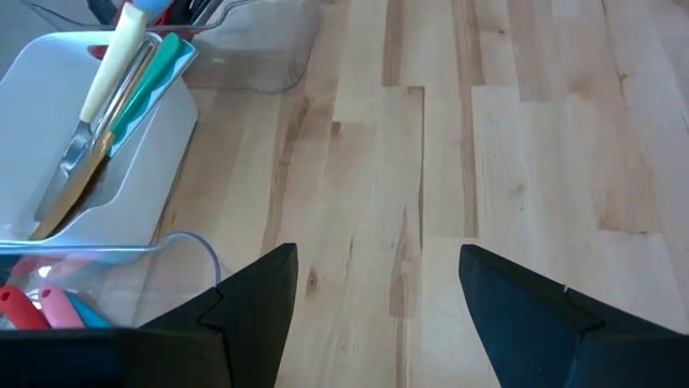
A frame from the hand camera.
Could you estimate how far the counter at (517, 162) is from the camera? I need it in inches. Number only.
11.6
From the camera's point of view, is point (168, 69) or point (518, 65) farther away?
point (518, 65)
Point (352, 42) is how far from the camera? I need it in inches. Number only.
15.0
Please tell me the depth of point (160, 75) as seen from the camera. I need it in inches. Number only.
11.5
Work out how far point (83, 149) is from the camera's viewpoint. I need it in inches. Number only.
12.0
